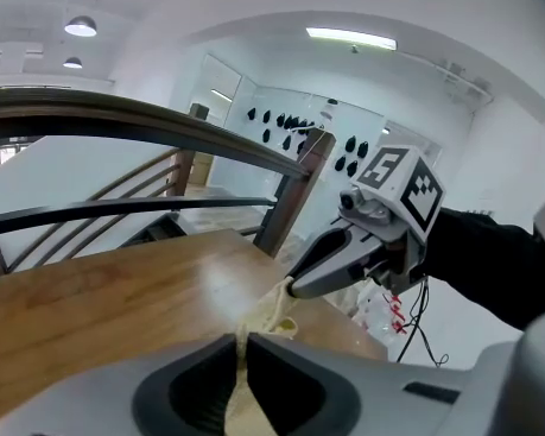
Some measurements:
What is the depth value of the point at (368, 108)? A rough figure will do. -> 257 centimetres
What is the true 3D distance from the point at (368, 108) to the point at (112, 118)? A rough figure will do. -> 333 centimetres
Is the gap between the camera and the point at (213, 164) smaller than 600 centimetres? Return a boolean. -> true
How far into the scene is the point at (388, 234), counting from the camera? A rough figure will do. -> 16 centimetres
